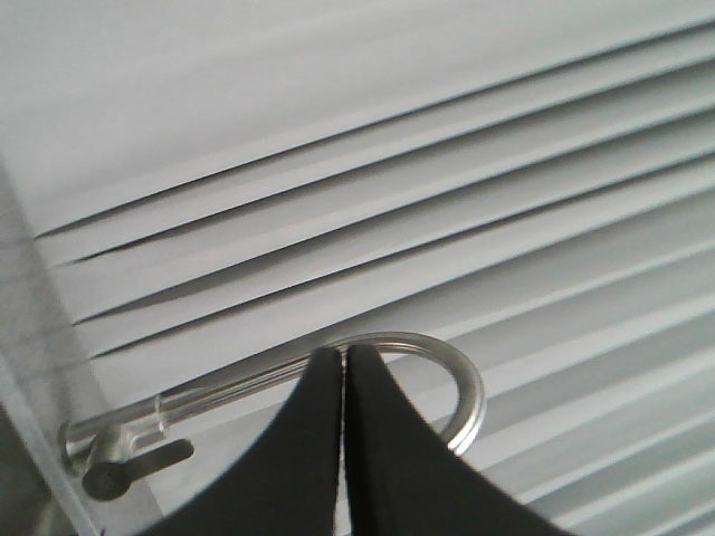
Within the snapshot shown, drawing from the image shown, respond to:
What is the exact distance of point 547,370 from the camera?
804 mm

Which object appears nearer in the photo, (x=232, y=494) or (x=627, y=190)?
(x=232, y=494)

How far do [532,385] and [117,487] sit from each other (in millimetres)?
576

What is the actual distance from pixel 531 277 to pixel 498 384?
0.165 m

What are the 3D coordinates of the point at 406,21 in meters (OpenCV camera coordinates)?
(0.077, -0.259, 0.638)

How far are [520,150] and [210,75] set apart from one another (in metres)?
0.391

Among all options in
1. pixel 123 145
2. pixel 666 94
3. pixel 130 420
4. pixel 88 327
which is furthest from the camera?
pixel 666 94

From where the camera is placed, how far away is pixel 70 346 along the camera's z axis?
2.101ft

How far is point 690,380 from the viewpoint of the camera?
884mm

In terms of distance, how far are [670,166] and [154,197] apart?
688 mm

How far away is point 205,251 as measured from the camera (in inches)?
26.20

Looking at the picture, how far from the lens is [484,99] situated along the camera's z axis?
0.682 meters

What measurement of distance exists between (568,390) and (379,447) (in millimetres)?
841

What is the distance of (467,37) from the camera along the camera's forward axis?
657mm

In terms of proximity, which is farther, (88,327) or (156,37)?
(88,327)

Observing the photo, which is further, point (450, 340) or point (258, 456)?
point (450, 340)

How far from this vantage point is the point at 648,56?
0.714 meters

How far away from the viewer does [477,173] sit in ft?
2.298

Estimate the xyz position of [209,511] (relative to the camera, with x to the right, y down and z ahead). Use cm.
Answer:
(-1.4, 2.9, 6.1)

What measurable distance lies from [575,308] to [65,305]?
676 mm

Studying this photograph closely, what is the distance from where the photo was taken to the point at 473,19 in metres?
0.653

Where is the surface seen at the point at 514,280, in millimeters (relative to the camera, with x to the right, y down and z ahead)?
(240, 49, 757)

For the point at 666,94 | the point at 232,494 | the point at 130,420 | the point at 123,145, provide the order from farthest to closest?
the point at 666,94, the point at 123,145, the point at 130,420, the point at 232,494
